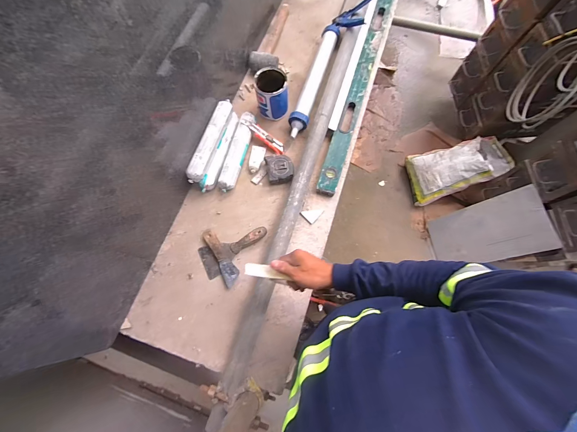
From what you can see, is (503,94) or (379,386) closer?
(379,386)

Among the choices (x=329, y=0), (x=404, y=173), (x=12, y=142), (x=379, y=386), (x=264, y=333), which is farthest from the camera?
(x=404, y=173)

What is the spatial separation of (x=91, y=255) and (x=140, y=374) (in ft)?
2.553

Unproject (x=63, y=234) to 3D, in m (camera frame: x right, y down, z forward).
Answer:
(-0.391, 0.031, 0.466)

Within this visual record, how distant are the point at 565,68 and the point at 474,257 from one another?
82.5 centimetres

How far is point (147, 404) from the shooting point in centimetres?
89.8

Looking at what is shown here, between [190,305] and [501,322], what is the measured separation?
696 mm

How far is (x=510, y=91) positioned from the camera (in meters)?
1.241

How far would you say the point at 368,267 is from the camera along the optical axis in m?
0.466

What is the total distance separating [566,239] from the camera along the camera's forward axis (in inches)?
42.54

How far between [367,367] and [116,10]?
2.026ft

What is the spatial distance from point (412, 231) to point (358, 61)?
1.044 m

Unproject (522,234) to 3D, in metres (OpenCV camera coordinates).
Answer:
(1.042, 0.080, 1.189)

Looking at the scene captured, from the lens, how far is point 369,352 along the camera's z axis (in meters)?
0.254

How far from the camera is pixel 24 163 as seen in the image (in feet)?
1.223

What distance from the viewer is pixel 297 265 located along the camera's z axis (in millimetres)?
508

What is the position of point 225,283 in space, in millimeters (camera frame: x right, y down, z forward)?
(-170, 184, 728)

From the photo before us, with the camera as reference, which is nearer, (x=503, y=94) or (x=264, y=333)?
(x=264, y=333)

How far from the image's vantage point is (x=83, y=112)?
0.429 meters

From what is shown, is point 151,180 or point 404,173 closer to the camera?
point 151,180

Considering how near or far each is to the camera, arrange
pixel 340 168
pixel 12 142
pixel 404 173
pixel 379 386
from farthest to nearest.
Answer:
pixel 404 173 > pixel 340 168 > pixel 12 142 > pixel 379 386

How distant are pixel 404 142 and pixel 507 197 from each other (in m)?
0.696

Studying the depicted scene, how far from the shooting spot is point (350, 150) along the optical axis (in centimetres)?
86.1
